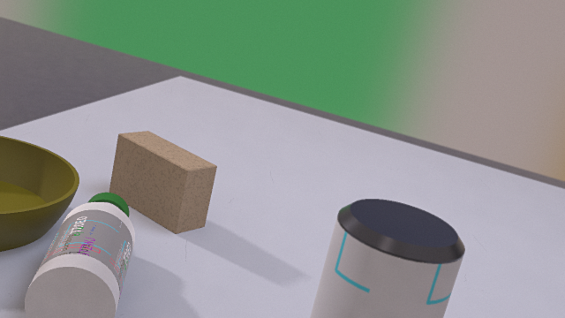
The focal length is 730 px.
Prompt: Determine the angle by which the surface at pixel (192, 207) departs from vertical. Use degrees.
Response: about 0°

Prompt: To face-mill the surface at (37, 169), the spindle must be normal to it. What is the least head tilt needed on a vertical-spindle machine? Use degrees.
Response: about 67°

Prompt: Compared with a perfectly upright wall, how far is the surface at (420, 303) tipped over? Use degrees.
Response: about 0°

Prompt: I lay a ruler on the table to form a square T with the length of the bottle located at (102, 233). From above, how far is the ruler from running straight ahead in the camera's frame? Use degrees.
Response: about 86°

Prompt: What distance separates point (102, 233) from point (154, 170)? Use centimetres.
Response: about 14.0 centimeters

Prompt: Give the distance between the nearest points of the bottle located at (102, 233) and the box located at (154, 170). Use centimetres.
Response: about 4.8 centimeters

